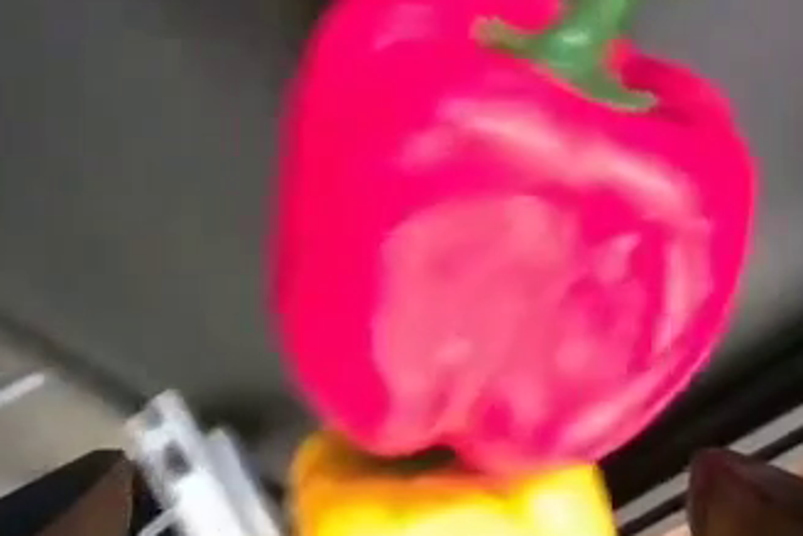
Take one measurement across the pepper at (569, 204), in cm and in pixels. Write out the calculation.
Actual size ≈ 7.6 cm
Endpoints: (274, 232), (752, 187)
Size in the image = √((752 - 274)² + (232 - 187)²) = 480 px
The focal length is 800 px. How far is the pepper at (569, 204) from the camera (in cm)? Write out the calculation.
Distance from the camera = focal length · actual size / size in the image = 800 · 7.6 / 480 = 12.7 cm
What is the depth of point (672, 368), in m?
0.13
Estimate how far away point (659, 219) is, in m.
0.12
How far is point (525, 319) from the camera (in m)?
0.13
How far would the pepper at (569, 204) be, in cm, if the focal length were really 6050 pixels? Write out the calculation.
Distance from the camera = focal length · actual size / size in the image = 6050 · 7.6 / 480 = 95.8 cm
